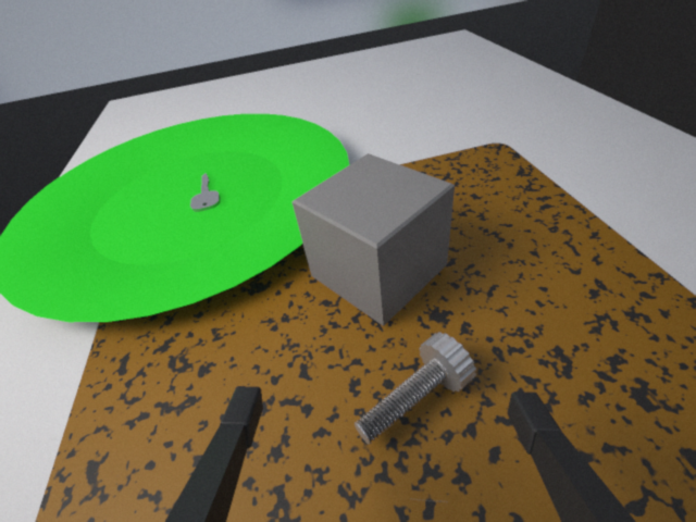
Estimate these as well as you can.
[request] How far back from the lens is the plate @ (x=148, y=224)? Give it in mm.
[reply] 275 millimetres
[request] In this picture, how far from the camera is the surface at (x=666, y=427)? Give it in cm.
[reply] 14.2 centimetres
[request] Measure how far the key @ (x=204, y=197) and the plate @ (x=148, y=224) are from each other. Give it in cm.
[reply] 4.5 centimetres
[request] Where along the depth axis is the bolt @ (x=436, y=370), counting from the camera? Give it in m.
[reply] 0.152 metres
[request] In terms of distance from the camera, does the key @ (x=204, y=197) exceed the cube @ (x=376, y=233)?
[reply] yes
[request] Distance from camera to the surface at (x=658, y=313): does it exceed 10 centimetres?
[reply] yes
